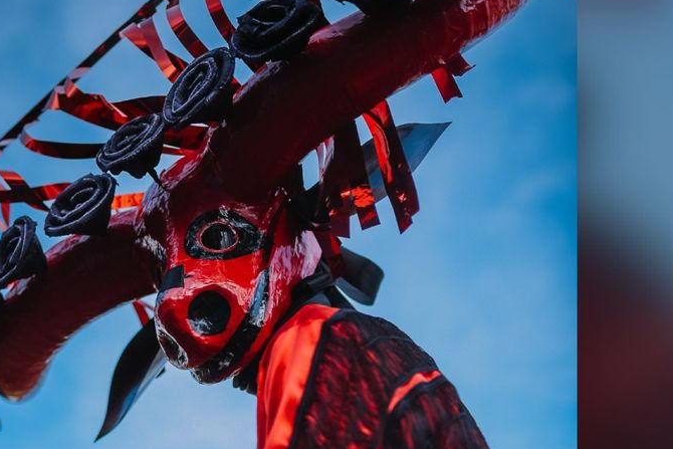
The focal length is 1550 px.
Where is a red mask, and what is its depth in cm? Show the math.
Location: (219, 269)
Endpoints: (207, 161), (232, 375)
Apparent size = sqrt((232 - 207)**2 + (375 - 161)**2) = 215 px
Actual size ~ 23.9 cm
Distance from the camera = focal length * actual size / apparent size = 1550 * 23.9 / 215 = 172.3 cm
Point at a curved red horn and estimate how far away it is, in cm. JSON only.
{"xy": [361, 69], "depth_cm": 167.6}
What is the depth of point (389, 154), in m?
1.827
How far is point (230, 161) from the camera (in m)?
1.750
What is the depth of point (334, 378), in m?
1.480
